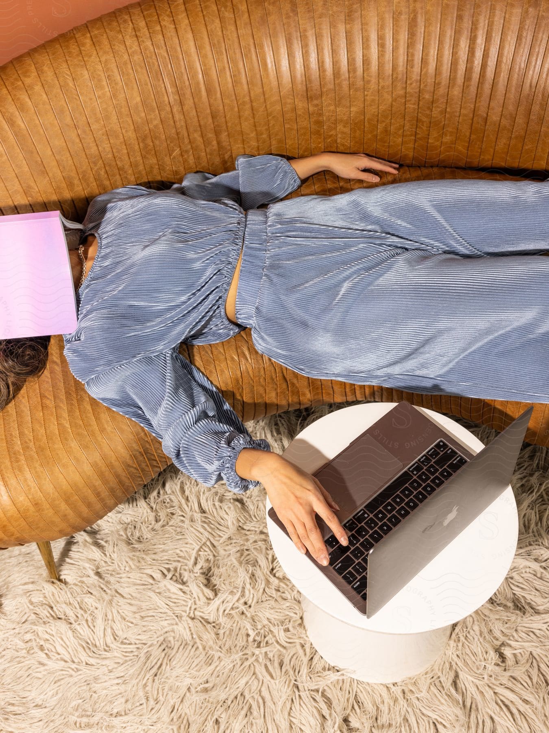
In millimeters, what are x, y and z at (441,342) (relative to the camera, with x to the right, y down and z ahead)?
(327, -47, 1224)

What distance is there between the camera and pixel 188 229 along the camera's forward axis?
1.37 metres

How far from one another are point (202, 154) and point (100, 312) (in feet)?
1.82

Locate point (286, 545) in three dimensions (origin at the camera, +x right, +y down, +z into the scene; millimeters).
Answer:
(22, 322, 1125)

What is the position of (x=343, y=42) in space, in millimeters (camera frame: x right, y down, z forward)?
(168, -785, 1516)

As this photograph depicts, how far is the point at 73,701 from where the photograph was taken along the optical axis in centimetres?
137

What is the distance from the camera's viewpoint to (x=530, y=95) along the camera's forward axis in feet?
4.99

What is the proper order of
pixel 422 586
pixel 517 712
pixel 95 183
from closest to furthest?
pixel 422 586 < pixel 517 712 < pixel 95 183

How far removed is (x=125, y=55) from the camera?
1.44 meters

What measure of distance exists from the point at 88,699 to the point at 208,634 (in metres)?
0.29

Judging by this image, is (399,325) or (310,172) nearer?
(399,325)

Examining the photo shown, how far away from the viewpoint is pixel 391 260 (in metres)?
1.30

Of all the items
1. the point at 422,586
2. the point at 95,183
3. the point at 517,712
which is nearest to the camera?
the point at 422,586

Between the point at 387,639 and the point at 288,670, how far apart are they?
11.1 inches

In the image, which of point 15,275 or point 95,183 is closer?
point 15,275

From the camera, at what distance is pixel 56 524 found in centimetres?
138

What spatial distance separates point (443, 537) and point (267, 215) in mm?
795

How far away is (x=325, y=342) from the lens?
4.26ft

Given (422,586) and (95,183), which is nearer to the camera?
(422,586)

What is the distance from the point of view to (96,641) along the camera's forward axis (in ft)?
4.72

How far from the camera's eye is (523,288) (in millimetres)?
1151

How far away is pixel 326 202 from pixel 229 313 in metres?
0.33

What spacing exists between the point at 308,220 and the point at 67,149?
0.59 m
